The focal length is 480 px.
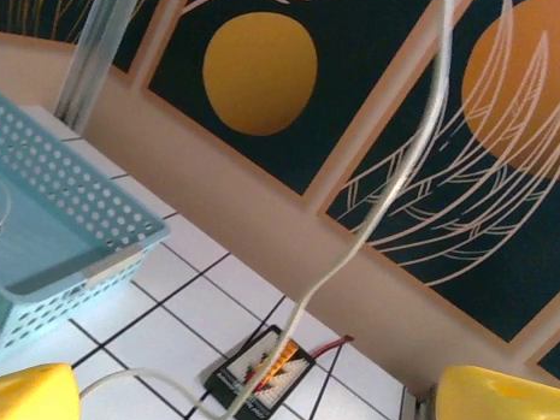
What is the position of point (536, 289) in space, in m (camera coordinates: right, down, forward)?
(0.336, 0.104, 0.643)

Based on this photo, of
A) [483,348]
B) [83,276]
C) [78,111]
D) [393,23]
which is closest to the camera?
[83,276]

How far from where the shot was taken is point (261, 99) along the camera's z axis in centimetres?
70.7

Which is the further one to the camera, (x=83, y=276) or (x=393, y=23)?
(x=393, y=23)

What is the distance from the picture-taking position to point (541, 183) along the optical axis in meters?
0.616

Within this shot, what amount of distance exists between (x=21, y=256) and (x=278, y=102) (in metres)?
0.409

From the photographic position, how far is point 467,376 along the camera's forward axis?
8.6 cm

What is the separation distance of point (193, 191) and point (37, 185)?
0.280 metres

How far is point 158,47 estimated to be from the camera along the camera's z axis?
0.740 m

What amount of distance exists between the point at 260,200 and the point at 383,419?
0.349 m

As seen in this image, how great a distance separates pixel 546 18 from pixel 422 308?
399mm

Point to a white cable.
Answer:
(442, 57)

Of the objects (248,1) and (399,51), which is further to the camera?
(248,1)

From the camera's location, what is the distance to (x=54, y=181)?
51.8cm

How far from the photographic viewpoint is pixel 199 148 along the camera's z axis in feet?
2.472

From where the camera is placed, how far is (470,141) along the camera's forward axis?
63.2 centimetres

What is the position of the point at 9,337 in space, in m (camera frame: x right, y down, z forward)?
(-0.198, 0.093, 0.333)

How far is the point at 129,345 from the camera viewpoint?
438 millimetres
